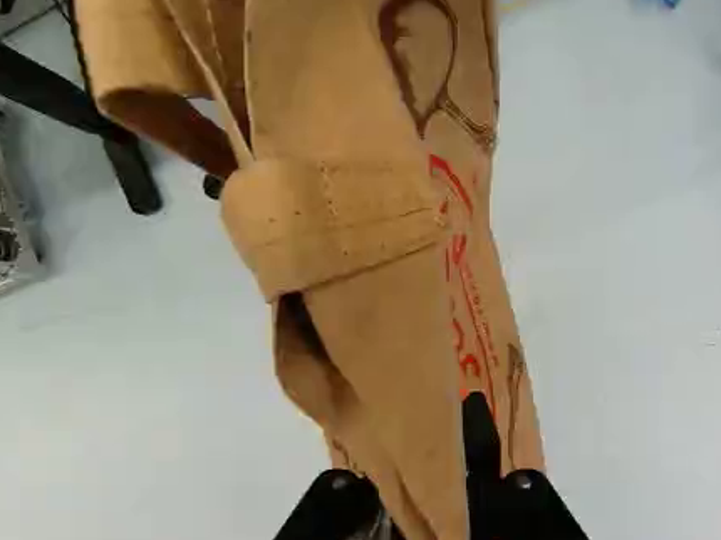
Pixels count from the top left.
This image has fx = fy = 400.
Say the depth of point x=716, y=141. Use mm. Roughly 825 mm.
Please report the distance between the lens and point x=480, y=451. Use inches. Roughly 5.2 in.
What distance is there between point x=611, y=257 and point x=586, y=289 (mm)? Roughly 95 mm.
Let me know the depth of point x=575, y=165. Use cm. Roughly 89.9 cm.
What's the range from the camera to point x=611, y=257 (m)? Roughly 0.862 m.
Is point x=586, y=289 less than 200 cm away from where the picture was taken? Yep.
